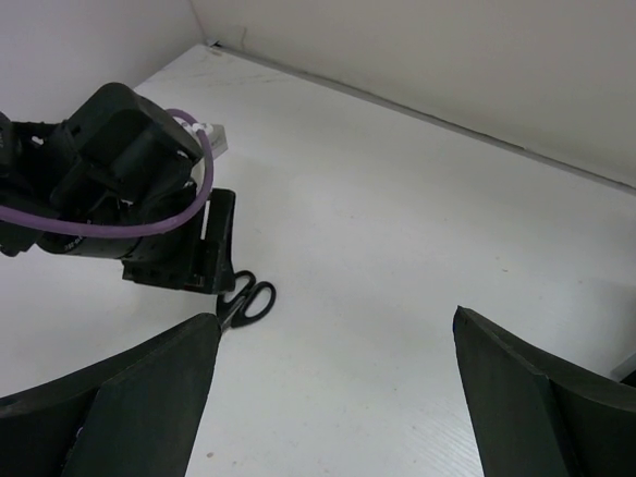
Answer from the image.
How far away is the scissors @ (231, 310) from the hand's fingertips in centimetres? Answer in JSON.

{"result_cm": 33.4}

